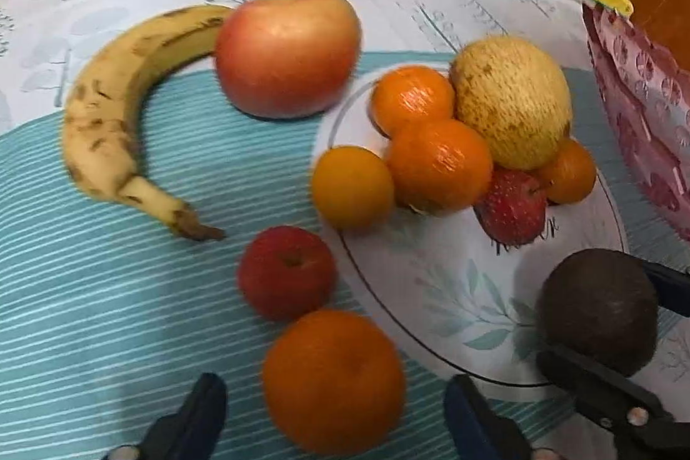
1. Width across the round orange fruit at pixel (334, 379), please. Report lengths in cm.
about 4.3 centimeters
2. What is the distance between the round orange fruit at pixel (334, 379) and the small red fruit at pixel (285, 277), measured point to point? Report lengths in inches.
about 1.4 inches
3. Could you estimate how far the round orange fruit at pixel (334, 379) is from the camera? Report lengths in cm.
about 10.1 centimeters
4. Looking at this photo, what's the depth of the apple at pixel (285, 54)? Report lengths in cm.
about 13.0 centimeters
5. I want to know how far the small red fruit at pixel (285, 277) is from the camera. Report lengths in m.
about 0.120 meters
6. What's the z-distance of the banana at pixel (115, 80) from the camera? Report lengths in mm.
about 135 millimeters
